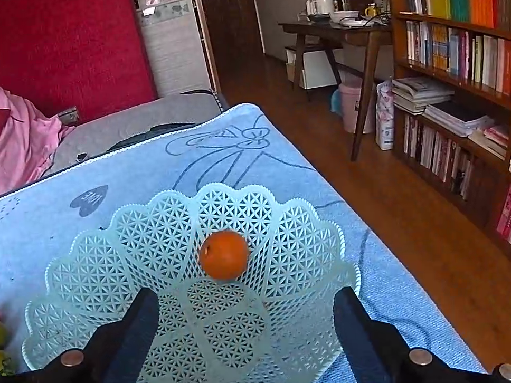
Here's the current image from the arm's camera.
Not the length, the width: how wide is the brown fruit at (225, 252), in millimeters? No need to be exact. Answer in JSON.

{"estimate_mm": 37}

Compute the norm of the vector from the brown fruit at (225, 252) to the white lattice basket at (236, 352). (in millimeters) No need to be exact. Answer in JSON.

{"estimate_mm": 74}

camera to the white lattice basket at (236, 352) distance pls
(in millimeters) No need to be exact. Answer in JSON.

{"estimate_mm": 198}

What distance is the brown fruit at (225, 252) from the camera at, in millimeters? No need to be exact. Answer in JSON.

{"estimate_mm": 238}

